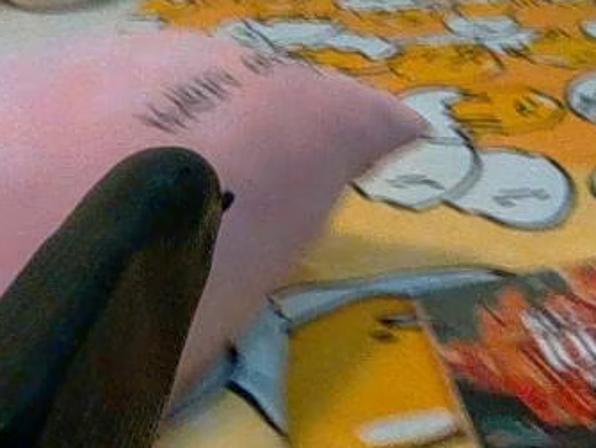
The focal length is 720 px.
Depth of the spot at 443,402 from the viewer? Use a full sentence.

The spot at 443,402 lies at roughly 355mm from the camera.

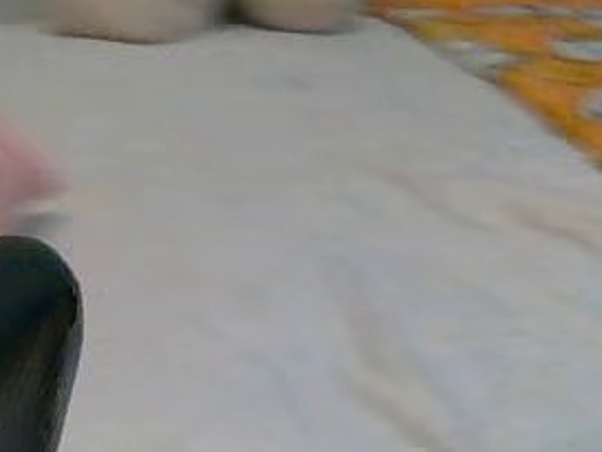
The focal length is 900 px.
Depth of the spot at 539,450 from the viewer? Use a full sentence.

The spot at 539,450 lies at roughly 495mm from the camera.

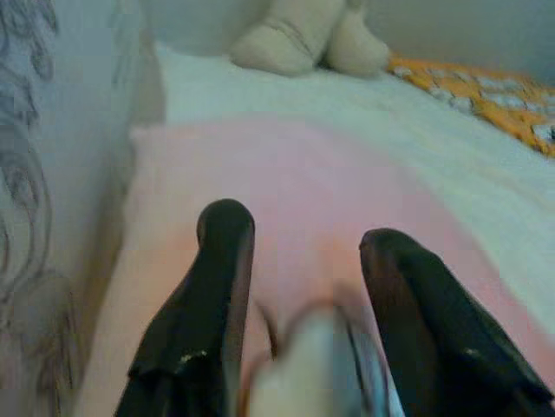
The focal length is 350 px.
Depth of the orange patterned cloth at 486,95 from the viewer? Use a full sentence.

The orange patterned cloth at 486,95 lies at roughly 1120mm from the camera.

